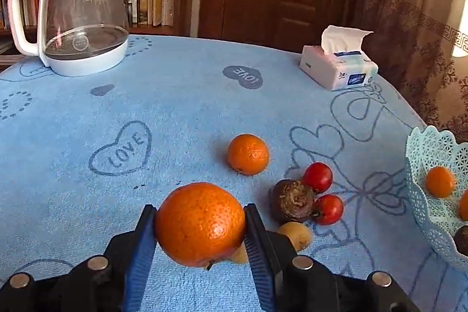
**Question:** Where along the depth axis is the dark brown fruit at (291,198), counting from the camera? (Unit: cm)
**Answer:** ~21.1 cm

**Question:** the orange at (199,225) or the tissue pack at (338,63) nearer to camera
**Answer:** the orange

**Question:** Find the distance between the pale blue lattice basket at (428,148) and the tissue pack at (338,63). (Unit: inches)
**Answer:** ~7.9 in

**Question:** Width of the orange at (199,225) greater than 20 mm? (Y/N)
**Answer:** Y

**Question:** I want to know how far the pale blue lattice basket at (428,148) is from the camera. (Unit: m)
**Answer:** ~0.257 m

